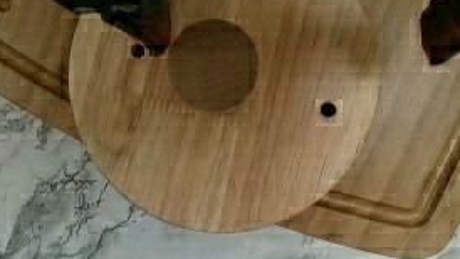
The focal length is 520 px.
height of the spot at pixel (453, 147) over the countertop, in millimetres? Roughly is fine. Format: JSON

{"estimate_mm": 16}

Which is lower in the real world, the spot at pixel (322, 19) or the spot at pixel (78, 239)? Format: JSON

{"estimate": "spot at pixel (78, 239)"}

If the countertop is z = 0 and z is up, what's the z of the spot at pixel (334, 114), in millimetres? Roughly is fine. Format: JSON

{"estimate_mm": 59}

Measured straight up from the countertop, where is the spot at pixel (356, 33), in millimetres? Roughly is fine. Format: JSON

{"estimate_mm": 64}

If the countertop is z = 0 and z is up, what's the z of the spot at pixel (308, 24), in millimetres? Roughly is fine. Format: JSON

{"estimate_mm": 66}

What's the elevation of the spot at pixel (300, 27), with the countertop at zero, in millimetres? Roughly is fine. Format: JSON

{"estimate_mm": 66}

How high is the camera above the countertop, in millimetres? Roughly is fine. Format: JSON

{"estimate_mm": 282}

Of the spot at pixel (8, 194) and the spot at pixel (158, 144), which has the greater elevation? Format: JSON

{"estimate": "spot at pixel (158, 144)"}

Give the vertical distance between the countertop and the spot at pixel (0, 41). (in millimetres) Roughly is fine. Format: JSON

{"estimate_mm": 18}

